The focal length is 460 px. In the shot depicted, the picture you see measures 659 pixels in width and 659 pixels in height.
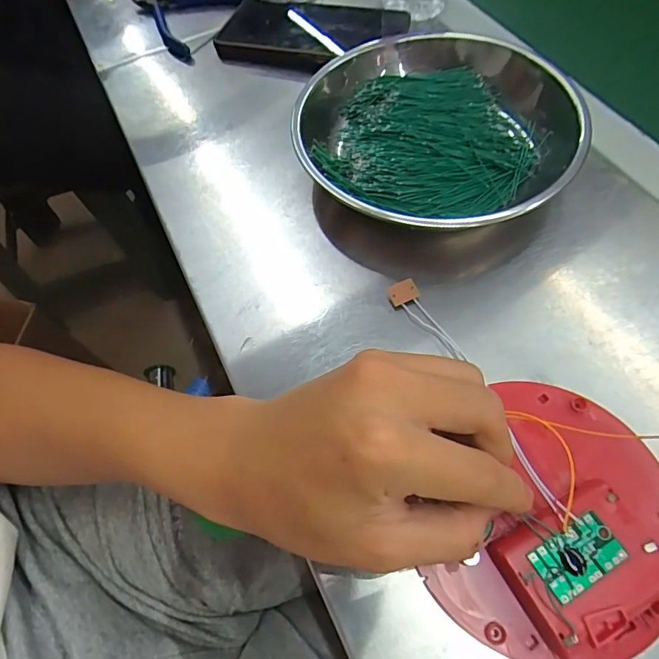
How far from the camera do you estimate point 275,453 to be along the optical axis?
182mm

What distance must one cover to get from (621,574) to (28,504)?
366 mm

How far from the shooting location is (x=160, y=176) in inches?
24.25

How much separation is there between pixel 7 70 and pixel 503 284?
30.47 inches

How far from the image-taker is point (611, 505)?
0.20 meters

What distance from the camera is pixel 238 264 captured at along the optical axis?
2.411 ft

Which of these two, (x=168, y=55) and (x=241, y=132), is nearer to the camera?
(x=168, y=55)

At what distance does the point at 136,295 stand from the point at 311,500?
44.41 inches

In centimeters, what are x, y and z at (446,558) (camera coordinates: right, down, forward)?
(4.6, 9.0, 18.1)

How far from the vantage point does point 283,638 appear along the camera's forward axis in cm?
33.8

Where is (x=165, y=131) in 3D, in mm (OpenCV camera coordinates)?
(-195, -235, 544)

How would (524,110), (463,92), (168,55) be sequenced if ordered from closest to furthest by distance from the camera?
(524,110)
(463,92)
(168,55)

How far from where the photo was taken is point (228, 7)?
0.46 meters

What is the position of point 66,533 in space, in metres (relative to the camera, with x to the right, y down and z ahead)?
(-0.184, 0.143, 0.321)

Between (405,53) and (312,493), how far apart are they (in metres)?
0.33

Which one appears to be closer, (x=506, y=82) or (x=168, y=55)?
(x=506, y=82)

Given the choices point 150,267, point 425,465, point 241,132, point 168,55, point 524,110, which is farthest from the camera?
point 150,267

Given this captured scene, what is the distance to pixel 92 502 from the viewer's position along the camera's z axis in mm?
326

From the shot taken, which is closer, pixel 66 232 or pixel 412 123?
pixel 412 123

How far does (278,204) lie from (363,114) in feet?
0.94

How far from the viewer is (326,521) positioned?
168mm

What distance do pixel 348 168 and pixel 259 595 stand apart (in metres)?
0.32

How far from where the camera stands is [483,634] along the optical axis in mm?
196
